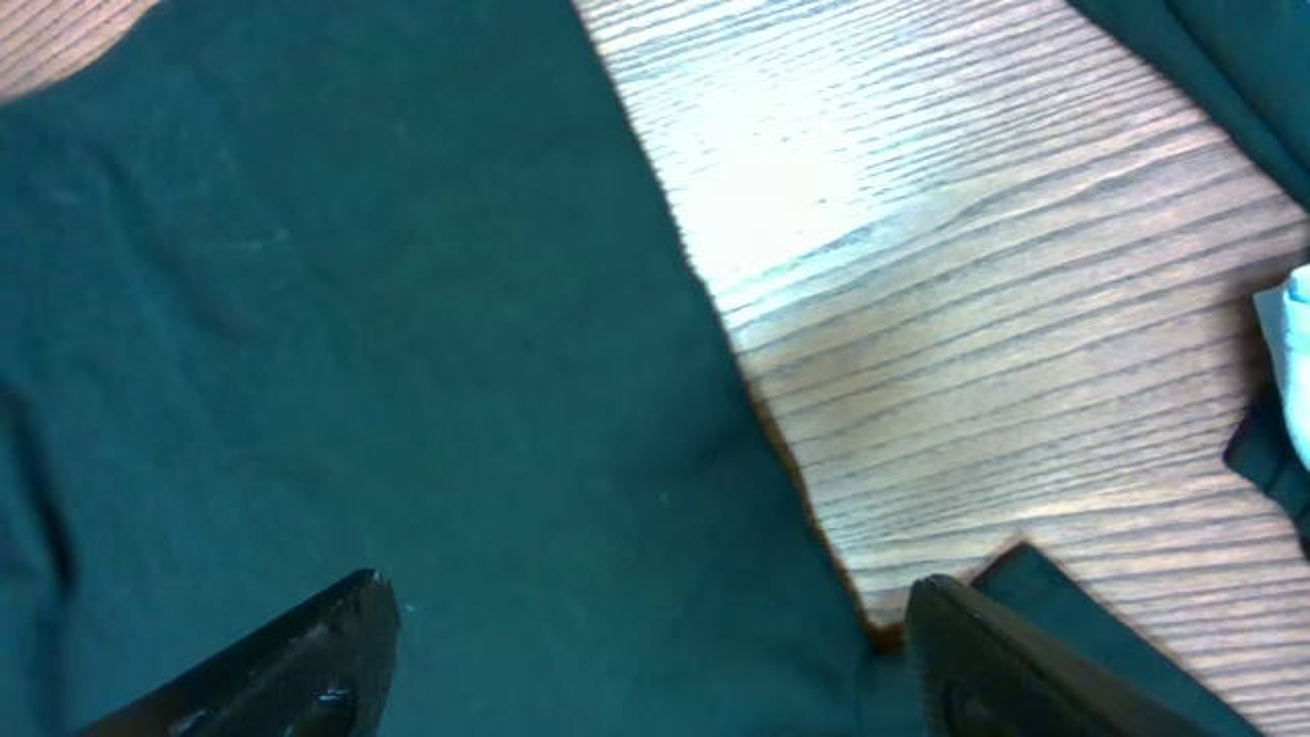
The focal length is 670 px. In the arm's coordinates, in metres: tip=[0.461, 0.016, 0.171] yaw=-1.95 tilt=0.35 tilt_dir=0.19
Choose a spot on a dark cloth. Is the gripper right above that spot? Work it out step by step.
Dark cloth: pixel (1225, 48)
Where the gripper would land: (737, 396)
Error right in the image ≈ 0.151 m
Error up in the image ≈ 0.120 m
Image right, in the arm's axes = (cos(yaw), sin(yaw)) = (cos(-1.95), sin(-1.95)) = (-0.370, -0.929)
Image up, in the arm's axes = (-sin(yaw), cos(yaw)) = (0.929, -0.370)
Move = error right · image right + error up · image up = 0.151 · (-0.370, -0.929) + 0.120 · (0.929, -0.370) = (0.056, -0.185) m
New position = tip + move = (0.461, 0.016) + (0.056, -0.185) = (0.517, -0.169) m
Length of the move = √(0.056² + (-0.185)²) = 0.193 m
Lined up (within 0.02 m)? 0.193 ≥ 0.02, so no
